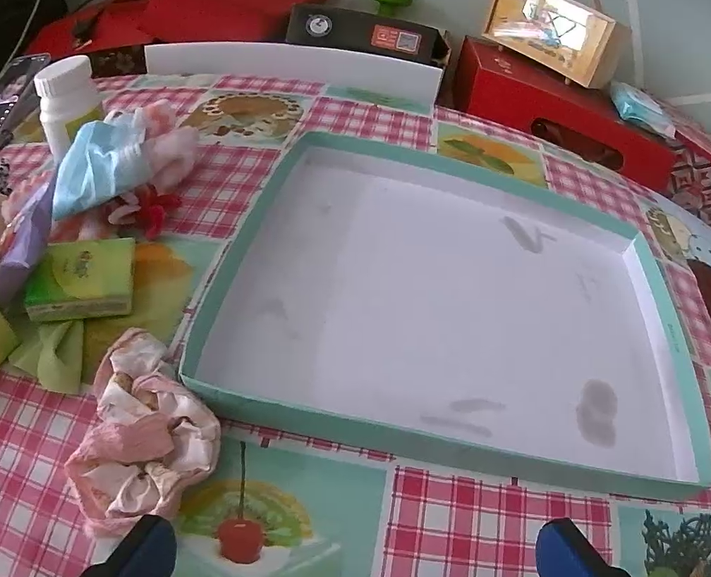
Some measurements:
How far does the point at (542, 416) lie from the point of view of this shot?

The camera is 21.2 cm from the point at (542, 416).

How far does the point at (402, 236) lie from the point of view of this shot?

The camera is 29.5 cm from the point at (402, 236).

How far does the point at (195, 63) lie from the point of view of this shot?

The camera is 51.8 cm from the point at (195, 63).

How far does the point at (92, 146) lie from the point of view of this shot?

The camera is 24.8 cm from the point at (92, 146).

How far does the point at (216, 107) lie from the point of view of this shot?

The camera is 41.7 cm from the point at (216, 107).

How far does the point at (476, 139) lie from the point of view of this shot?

The camera is 42.8 cm from the point at (476, 139).

